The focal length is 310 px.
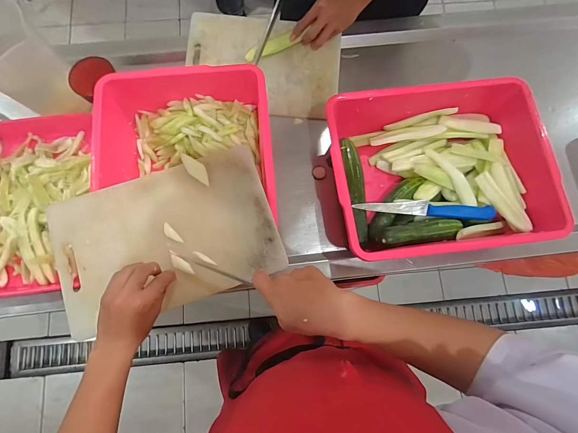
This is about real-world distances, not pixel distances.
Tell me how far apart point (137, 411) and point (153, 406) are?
0.065m

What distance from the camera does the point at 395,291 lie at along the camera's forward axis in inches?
55.28

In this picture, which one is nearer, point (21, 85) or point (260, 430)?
point (260, 430)

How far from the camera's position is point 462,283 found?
1446 millimetres

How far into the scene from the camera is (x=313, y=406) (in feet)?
0.920

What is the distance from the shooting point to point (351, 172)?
0.624m

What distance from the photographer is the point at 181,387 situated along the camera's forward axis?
134.2cm

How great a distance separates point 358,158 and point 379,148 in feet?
0.227

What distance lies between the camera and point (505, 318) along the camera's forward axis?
1461 millimetres

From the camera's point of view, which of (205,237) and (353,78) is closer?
(205,237)

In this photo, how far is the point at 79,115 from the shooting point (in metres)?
0.679

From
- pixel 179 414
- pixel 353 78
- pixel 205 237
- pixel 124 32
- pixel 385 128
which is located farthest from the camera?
pixel 124 32

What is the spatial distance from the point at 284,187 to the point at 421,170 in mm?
289

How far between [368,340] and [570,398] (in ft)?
0.571

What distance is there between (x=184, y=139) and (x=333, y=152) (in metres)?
0.309

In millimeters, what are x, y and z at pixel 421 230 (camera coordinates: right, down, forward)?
(249, 26, 575)

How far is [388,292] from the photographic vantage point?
1406 mm

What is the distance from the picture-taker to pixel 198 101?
2.099ft

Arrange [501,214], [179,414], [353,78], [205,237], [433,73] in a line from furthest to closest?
1. [179,414]
2. [353,78]
3. [433,73]
4. [501,214]
5. [205,237]

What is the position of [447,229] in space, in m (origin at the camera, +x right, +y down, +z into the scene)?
(0.291, 0.025, 0.561)

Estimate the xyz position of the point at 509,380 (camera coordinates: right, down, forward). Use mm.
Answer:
(208, 155, 286)

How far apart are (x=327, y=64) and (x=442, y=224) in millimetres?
440

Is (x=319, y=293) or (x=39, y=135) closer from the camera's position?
(x=319, y=293)
